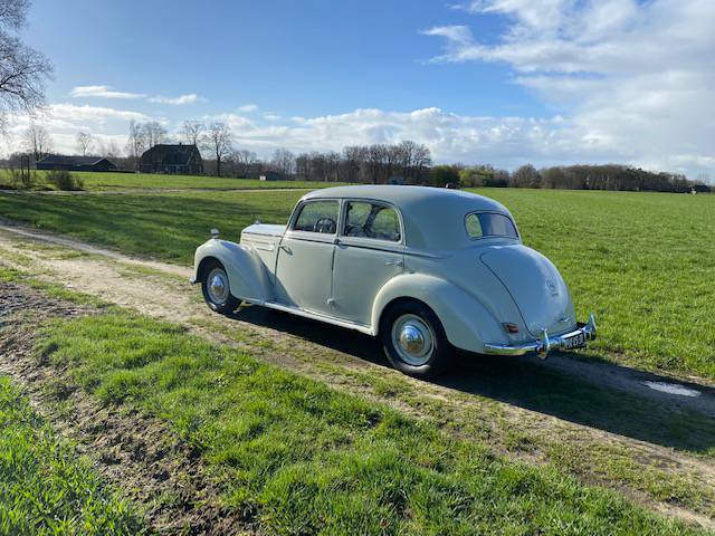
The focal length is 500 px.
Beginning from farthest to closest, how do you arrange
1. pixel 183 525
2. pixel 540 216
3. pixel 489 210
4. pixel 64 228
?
pixel 540 216, pixel 64 228, pixel 489 210, pixel 183 525

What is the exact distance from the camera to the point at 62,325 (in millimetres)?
6062

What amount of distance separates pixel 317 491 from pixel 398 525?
0.54m

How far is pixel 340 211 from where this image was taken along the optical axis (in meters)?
5.91

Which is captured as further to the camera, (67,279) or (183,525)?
(67,279)

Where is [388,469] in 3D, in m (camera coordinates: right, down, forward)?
(0.20, 1.34, 3.30)

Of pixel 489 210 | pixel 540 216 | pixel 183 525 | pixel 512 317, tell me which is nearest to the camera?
pixel 183 525

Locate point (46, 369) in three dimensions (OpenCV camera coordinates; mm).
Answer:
(-3140, 1020, 5012)

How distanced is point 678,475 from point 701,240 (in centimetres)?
1893

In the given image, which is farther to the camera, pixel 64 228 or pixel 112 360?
pixel 64 228

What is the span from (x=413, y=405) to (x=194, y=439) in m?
1.88

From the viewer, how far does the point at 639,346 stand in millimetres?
6355

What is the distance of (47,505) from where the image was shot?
117 inches

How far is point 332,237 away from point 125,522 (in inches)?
145

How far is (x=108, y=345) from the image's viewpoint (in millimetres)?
5355

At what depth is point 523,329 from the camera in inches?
184

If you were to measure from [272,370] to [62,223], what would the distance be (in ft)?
49.3

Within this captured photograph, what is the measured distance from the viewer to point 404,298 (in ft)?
16.7

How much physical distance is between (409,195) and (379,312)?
4.36 feet

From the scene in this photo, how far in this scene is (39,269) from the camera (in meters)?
9.65

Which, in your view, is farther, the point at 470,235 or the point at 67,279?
the point at 67,279

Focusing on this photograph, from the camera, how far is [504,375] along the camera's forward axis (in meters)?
5.35

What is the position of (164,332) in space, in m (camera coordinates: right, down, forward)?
(-2.36, 0.79, 6.07)
